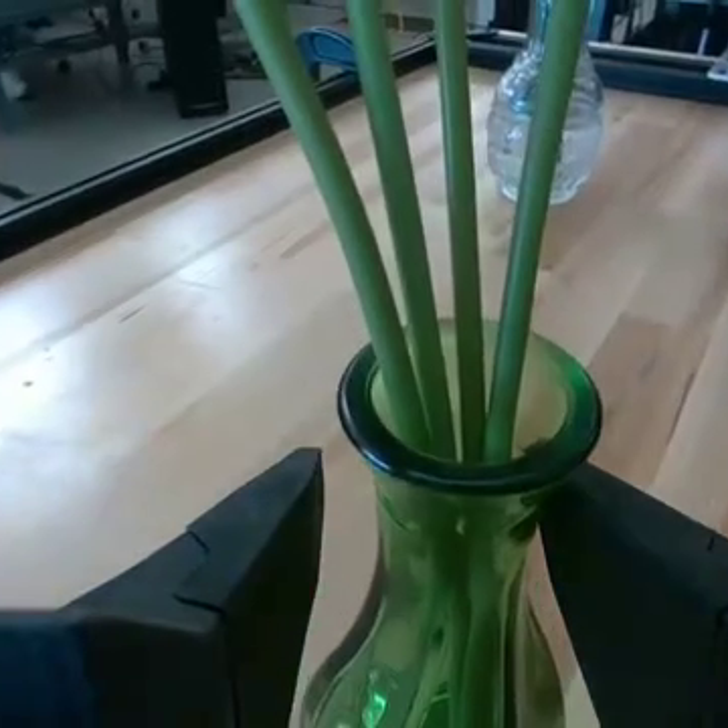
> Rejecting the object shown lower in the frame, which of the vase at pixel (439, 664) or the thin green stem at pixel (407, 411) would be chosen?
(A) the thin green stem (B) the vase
A
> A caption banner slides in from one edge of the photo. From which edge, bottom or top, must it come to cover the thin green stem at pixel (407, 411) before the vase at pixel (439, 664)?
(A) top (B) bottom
A
